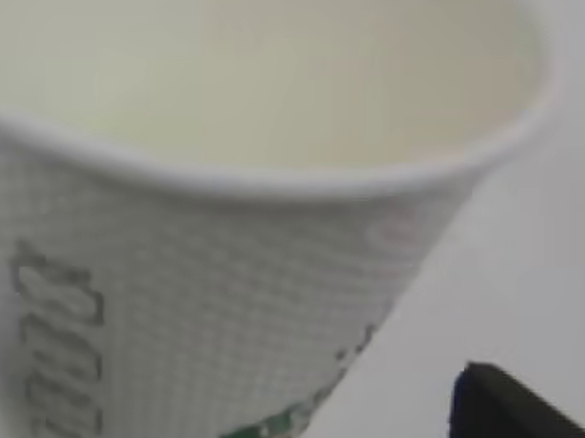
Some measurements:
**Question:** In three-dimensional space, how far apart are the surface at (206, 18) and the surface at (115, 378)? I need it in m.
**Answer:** 0.076m or so.

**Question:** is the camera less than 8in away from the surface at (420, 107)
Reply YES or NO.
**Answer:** YES

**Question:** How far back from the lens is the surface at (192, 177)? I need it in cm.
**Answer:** Around 7.5cm.

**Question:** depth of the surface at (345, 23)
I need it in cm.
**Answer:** Its depth is about 14.1cm.

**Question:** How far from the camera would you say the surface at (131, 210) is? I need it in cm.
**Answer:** Looks like 7.8cm.

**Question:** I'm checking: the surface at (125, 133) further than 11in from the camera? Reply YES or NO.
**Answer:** NO

